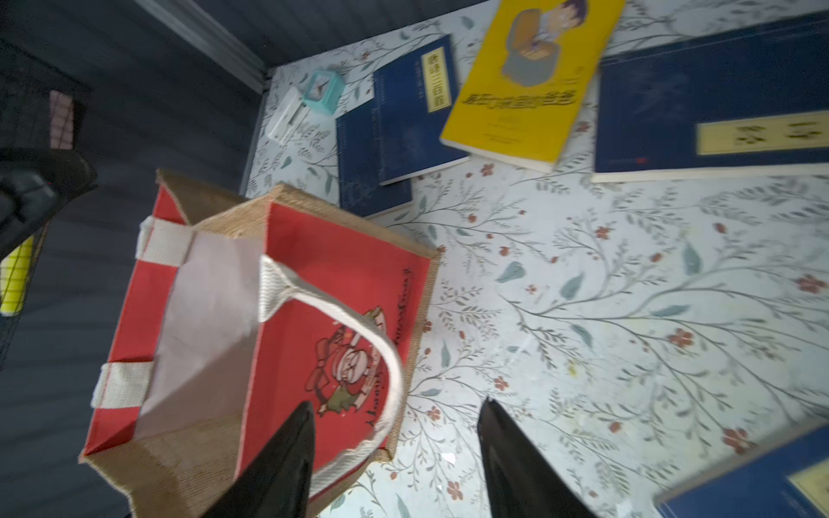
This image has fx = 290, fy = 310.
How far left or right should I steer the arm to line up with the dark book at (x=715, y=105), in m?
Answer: right: 0.290
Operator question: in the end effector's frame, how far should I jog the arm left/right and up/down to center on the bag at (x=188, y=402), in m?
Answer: left: 0.219, then down: 0.170
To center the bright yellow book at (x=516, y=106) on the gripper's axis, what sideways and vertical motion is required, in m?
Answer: right: 0.136, then up: 0.080
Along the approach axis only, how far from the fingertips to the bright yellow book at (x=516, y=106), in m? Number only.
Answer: 0.329
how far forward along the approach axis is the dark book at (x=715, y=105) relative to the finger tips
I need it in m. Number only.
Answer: 0.240
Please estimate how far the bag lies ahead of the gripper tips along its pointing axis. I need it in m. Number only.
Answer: 0.138
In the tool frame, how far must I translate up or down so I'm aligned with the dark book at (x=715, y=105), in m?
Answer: up: 0.083
